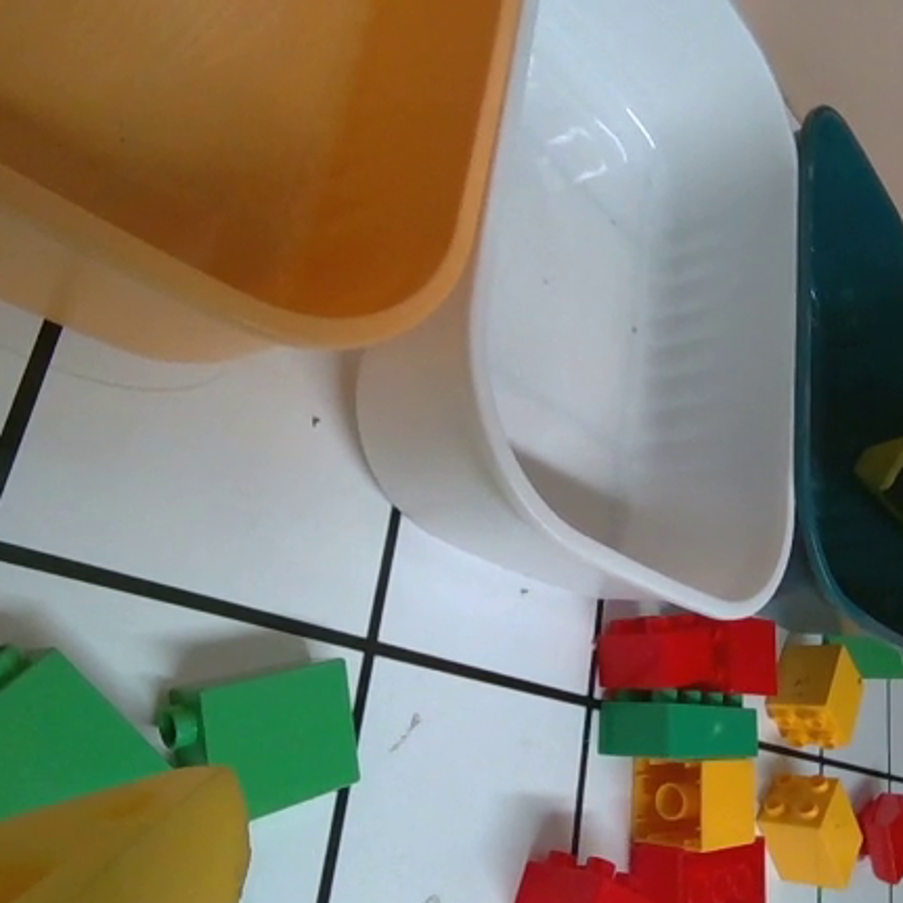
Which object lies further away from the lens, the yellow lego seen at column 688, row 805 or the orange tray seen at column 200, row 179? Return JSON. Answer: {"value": "yellow lego"}
